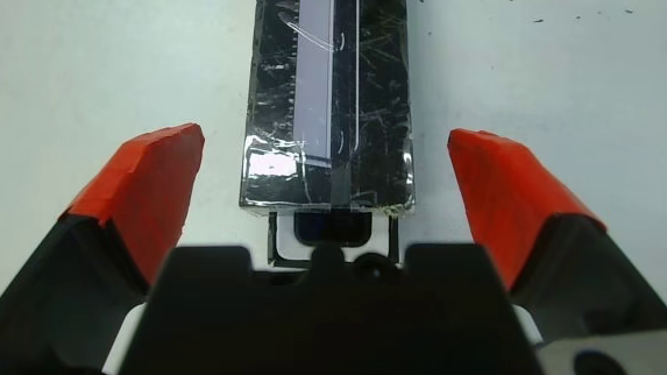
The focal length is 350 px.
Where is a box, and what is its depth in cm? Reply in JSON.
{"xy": [327, 146], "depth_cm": 11.9}
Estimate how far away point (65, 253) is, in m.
0.069
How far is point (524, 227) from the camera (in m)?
0.080
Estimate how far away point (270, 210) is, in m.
0.120
